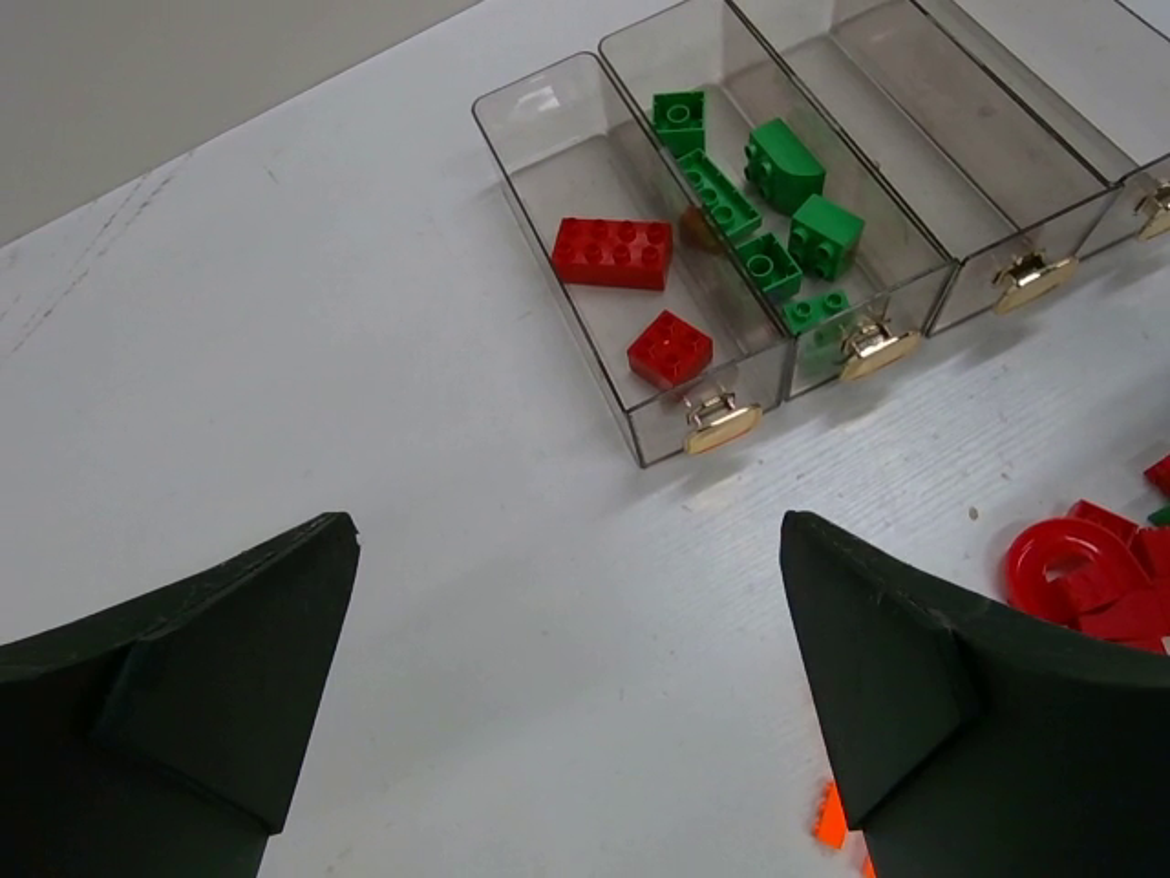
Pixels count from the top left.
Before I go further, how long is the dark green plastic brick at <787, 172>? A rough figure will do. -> approximately 48 millimeters
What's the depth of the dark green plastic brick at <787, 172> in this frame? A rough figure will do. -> approximately 379 millimeters
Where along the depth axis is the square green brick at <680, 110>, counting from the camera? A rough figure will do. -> approximately 425 millimeters
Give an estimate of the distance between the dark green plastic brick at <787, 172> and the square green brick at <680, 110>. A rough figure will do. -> approximately 88 millimeters
